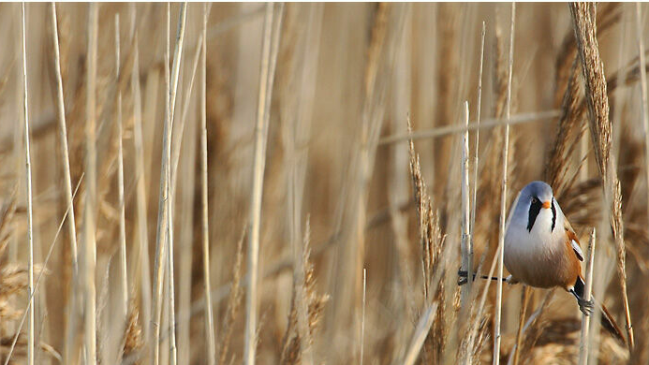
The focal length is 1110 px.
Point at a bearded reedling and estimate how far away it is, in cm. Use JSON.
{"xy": [547, 250], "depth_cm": 75.2}
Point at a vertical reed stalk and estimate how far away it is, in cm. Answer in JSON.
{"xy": [170, 348], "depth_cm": 64.9}
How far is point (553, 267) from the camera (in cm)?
75.7
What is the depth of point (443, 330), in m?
0.586
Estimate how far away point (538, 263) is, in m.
0.750
